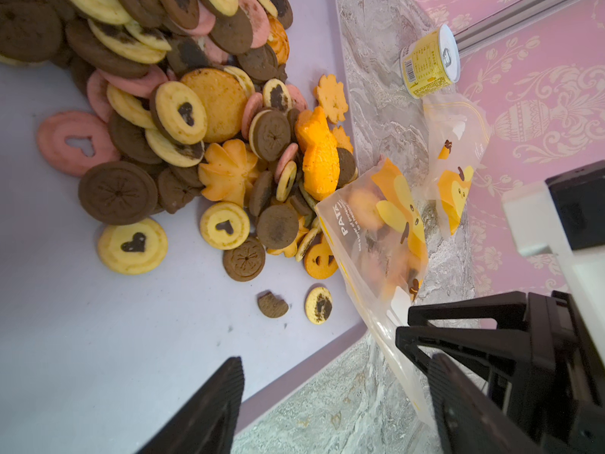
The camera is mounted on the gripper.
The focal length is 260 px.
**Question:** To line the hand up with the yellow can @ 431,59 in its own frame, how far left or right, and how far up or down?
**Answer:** 131 mm to the right, 116 mm up

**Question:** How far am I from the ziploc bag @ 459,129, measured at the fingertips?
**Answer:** approximately 393 mm

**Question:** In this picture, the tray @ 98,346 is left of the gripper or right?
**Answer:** left

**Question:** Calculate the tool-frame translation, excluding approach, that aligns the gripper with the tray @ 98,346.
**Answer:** 120 mm to the left, 22 mm down

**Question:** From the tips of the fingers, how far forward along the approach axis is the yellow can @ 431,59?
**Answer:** approximately 354 mm

